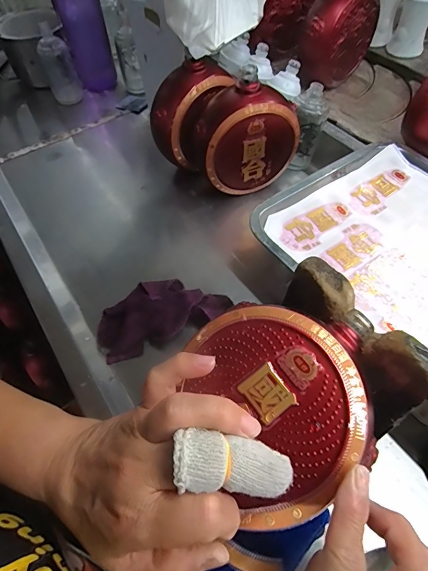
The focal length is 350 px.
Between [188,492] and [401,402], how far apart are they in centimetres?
15.9

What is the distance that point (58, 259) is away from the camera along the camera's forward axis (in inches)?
17.93

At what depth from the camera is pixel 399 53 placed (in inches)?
24.44

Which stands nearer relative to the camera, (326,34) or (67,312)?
(67,312)

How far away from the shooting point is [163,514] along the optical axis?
6.51 inches

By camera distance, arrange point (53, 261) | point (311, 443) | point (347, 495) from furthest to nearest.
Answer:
1. point (53, 261)
2. point (311, 443)
3. point (347, 495)

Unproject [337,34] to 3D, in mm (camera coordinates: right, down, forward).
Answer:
(184, -373, 522)

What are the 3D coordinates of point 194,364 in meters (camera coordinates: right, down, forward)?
(-0.011, 0.044, 0.198)

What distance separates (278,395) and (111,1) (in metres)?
0.843

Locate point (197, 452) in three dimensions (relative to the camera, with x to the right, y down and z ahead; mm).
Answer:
(-8, 79, 165)

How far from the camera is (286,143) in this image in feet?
1.523

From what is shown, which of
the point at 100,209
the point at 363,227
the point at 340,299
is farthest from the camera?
the point at 100,209

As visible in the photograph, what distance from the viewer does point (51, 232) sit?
48.4 centimetres

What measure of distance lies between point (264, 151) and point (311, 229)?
0.135 metres

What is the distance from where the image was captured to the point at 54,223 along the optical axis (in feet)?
1.622

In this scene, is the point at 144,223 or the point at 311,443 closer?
the point at 311,443

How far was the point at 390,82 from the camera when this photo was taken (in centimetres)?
61.2

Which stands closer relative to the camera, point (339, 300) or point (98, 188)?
point (339, 300)

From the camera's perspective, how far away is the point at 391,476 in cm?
31.0

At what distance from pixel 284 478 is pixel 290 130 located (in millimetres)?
409

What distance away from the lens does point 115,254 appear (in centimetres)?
46.1

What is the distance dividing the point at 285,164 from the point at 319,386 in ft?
1.184

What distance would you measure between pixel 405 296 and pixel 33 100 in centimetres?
75.3
